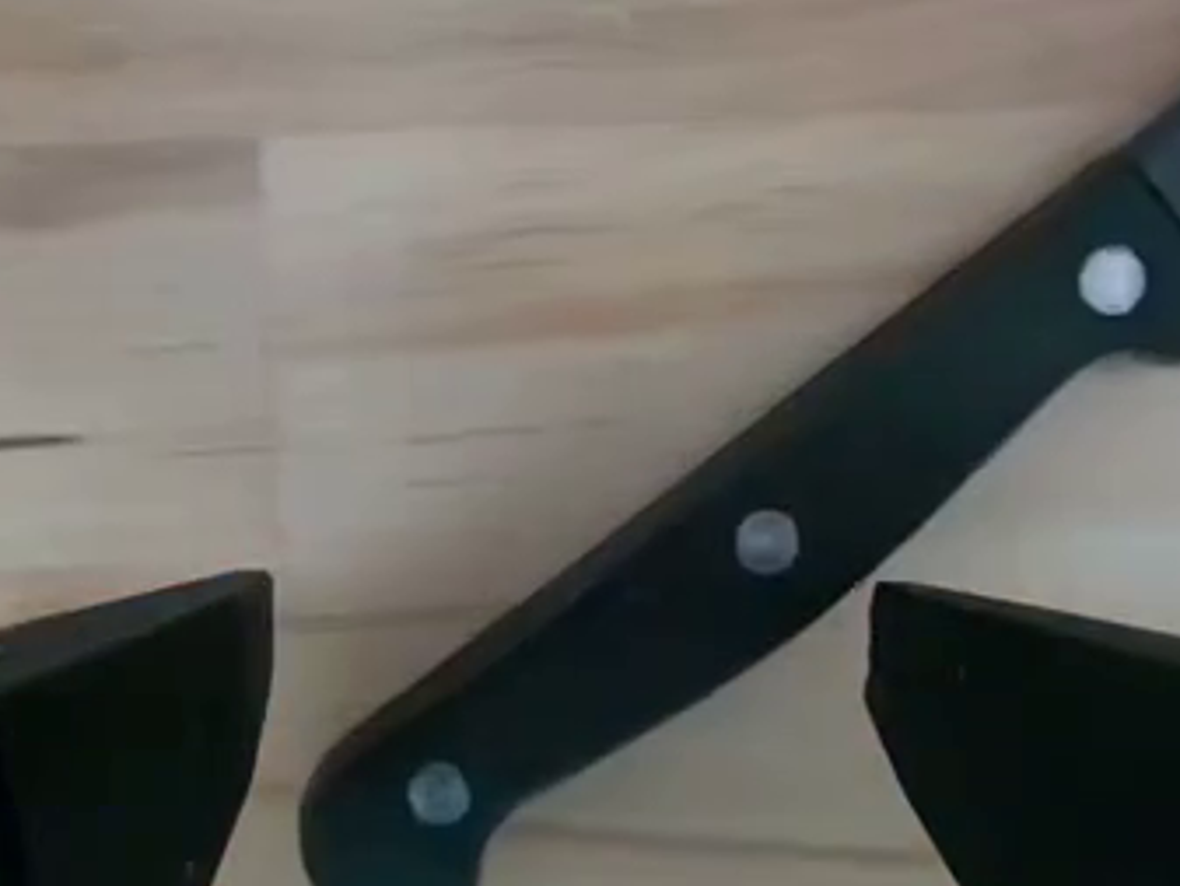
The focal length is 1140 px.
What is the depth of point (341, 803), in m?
0.111
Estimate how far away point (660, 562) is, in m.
0.108
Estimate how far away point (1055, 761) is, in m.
0.081
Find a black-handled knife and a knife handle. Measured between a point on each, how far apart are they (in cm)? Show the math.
Black-handled knife: at (1118, 271), depth ≈ 10.6 cm
Knife handle: at (723, 569), depth ≈ 10.8 cm
Gap across the image ≈ 4.7 cm
Depth gap = 10.8 - 10.6 = 0.2 cm
Straight-line distance = √(gap across the image² + depth gap²) = √(4.7² + 0.2²) = 4.7 cm
